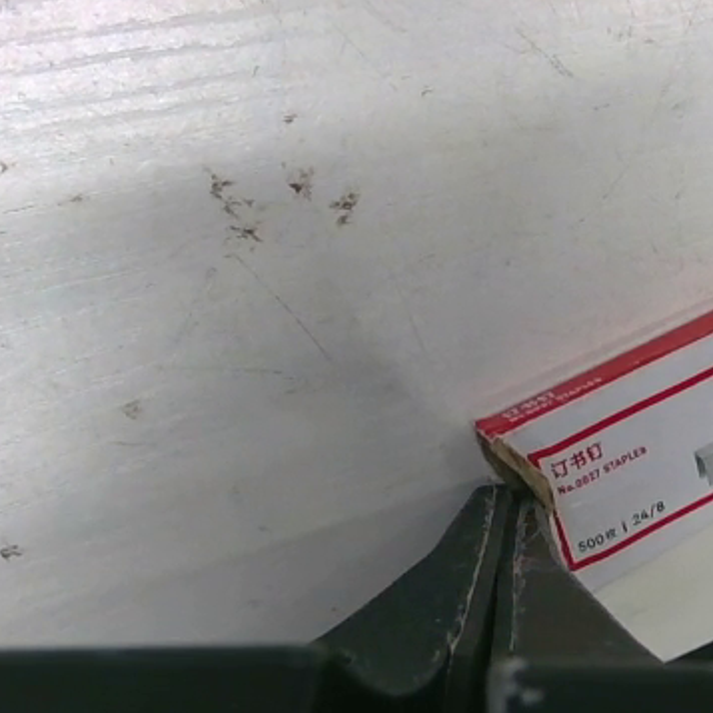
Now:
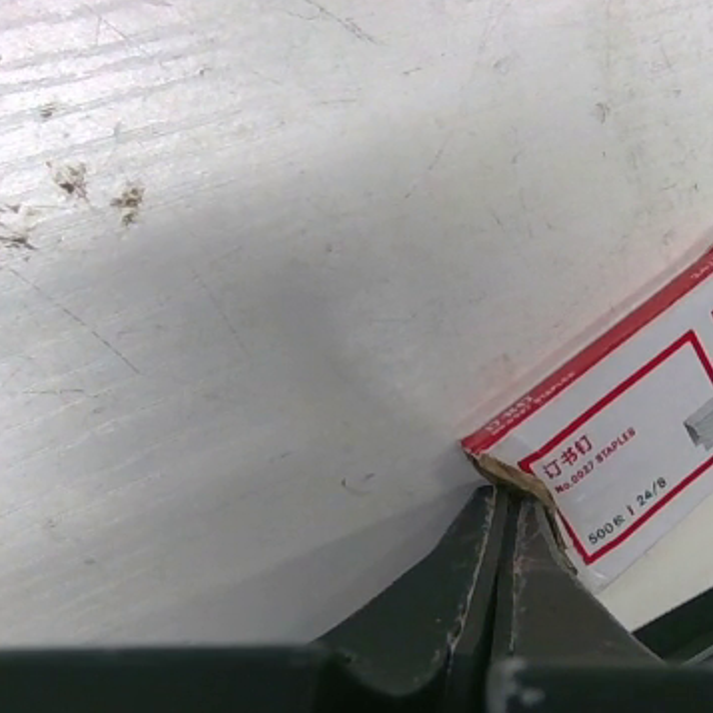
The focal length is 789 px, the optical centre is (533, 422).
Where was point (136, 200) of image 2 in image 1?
[351, 204]
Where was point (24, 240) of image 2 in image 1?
[253, 232]
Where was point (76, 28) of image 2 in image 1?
[325, 46]
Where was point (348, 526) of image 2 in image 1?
hidden
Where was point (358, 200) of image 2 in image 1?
[539, 221]
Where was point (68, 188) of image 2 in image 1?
[296, 188]
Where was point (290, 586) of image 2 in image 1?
hidden
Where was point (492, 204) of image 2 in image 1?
[652, 235]
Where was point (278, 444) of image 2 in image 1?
[438, 437]
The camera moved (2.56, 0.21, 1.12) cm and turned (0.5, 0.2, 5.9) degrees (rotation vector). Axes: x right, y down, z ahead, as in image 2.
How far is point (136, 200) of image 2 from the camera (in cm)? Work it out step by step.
Same point in image 1: (351, 204)
Lens distortion: small
Without the rotation = (351, 204) rotated by (-0.5, -0.2, -5.9) degrees = (327, 231)
Disparity in x = 327 - 136 = 191 px
Pixels from centre = 327 - 533 = -206 px
Depth = (focal length * move right - pixels from centre * move ahead) / disparity = (789 * 2.56 - (-206) * 1.12) / 191 = (2019.84 - (-230.72)) / 191 = 2250.56 / 191 = 11.8 cm
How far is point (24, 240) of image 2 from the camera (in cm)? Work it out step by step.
Same point in image 1: (253, 232)
Lens distortion: small
Without the rotation = (253, 232) rotated by (-0.5, -0.2, -5.9) degrees = (233, 269)
Disparity in x = 233 - 24 = 209 px
Pixels from centre = 233 - 533 = -300 px
Depth = (focal length * move right - pixels from centre * move ahead) / disparity = (789 * 2.56 - (-300) * 1.12) / 209 = (2019.84 - (-336)) / 209 = 2355.84 / 209 = 11.3 cm
